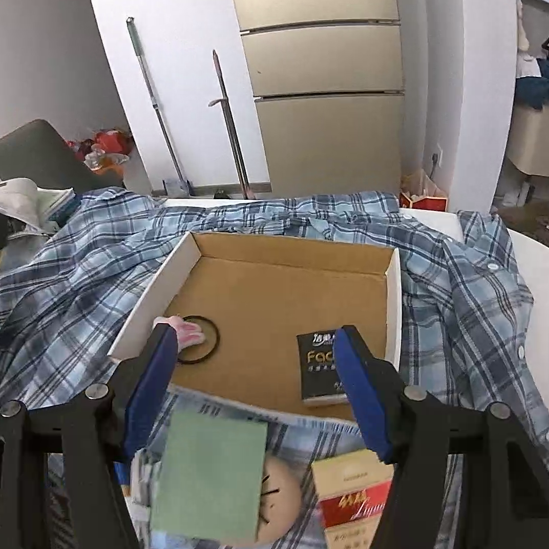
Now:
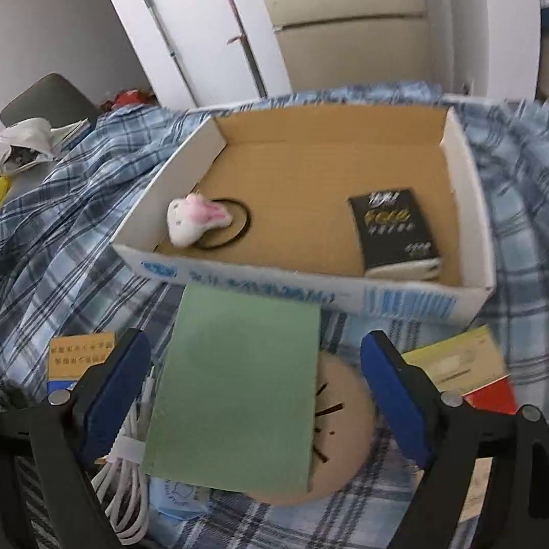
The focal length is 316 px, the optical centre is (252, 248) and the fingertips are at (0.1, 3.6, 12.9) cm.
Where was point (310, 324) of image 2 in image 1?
[259, 438]
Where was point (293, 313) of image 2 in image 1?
[248, 431]
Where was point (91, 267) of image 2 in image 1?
[87, 360]
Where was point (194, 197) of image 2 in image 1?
[175, 320]
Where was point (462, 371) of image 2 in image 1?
[361, 474]
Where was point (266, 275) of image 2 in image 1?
[230, 403]
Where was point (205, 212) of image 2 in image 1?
[184, 334]
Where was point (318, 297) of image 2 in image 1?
[266, 417]
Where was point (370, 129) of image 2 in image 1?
[325, 259]
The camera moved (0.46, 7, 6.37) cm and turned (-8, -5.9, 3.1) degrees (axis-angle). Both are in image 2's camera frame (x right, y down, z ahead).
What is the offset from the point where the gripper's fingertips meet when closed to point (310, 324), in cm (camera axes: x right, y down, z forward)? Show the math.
Same point in image 1: (259, 438)
Lens distortion: too large to triangulate
Depth ≈ 15.0 cm
Right of the camera = (x - centre x) · depth / focal length = (310 - 252) · 15.0 / 316 = 2.8 cm
Down from the camera = (y - centre y) · depth / focal length = (324 - 248) · 15.0 / 316 = 3.6 cm
From the fingertips = (right, down, depth) - fingertips = (2.8, 3.6, 15.0) - (0.1, 3.6, 12.9) = (2.7, 0.0, 2.1) cm
Between the fingers? no
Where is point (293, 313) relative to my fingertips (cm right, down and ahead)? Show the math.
Same point in image 1: (248, 431)
Lens distortion: too large to triangulate
Depth ≈ 15.2 cm
Right of the camera = (x - centre x) · depth / focal length = (293 - 252) · 15.2 / 316 = 2.0 cm
Down from the camera = (y - centre y) · depth / focal length = (313 - 248) · 15.2 / 316 = 3.1 cm
From the fingertips = (right, down, depth) - fingertips = (2.0, 3.1, 15.2) - (0.1, 3.6, 12.9) = (1.9, -0.5, 2.3) cm
Between the fingers? no
